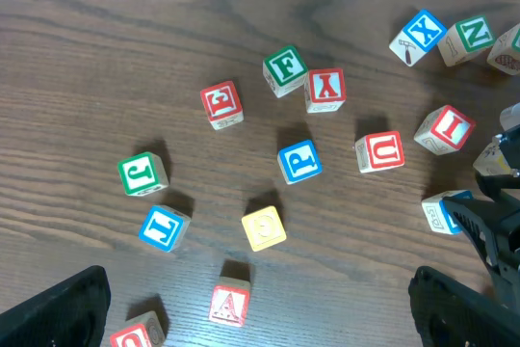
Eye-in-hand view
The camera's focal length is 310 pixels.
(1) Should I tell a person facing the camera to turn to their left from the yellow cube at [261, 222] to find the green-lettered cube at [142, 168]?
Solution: no
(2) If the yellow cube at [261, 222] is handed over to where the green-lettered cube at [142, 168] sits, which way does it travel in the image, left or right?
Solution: left
